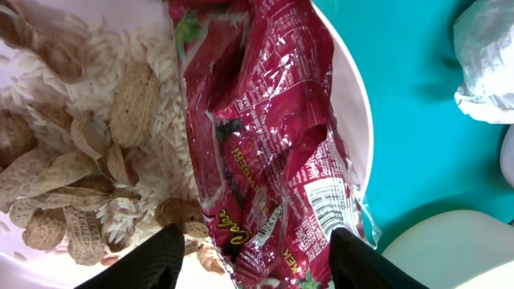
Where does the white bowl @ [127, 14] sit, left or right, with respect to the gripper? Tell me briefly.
Pretty sure it's left.
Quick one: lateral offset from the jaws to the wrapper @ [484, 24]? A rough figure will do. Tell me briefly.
Looks like 3 inches right.
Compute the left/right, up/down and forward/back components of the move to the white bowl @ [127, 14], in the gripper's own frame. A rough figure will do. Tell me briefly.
Shift 2 inches left, 3 inches up and 1 inch forward.
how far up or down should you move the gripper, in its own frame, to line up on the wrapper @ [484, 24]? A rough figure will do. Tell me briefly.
I'd say 3 inches up.
